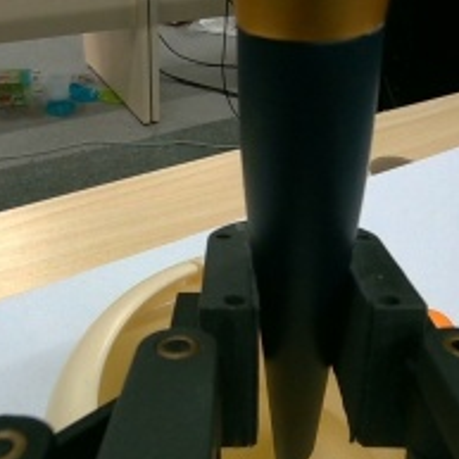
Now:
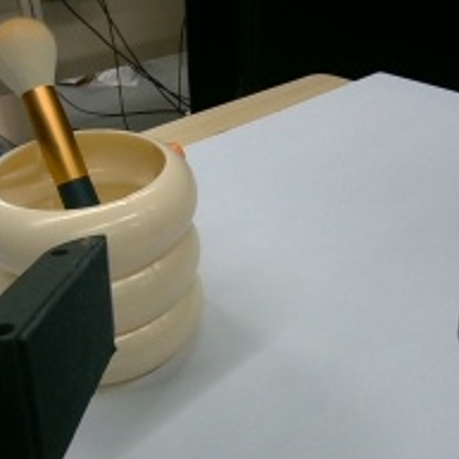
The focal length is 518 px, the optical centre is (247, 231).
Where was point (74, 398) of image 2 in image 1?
on the gripper
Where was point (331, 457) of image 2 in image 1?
out of view
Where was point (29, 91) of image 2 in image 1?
moved
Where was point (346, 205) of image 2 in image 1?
out of view
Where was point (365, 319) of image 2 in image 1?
out of view
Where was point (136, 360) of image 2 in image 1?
out of view
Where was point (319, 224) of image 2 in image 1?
out of view
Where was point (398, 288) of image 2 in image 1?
out of view
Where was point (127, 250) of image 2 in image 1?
out of view
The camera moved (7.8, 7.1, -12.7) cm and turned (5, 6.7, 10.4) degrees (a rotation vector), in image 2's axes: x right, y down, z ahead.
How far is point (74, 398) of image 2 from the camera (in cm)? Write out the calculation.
In image 1: it moves with the camera, so can't triangulate
Estimated depth ≈ 8.1 cm
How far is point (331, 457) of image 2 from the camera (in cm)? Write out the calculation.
In image 1: out of view, so can't triangulate
Estimated depth ≈ 22.6 cm
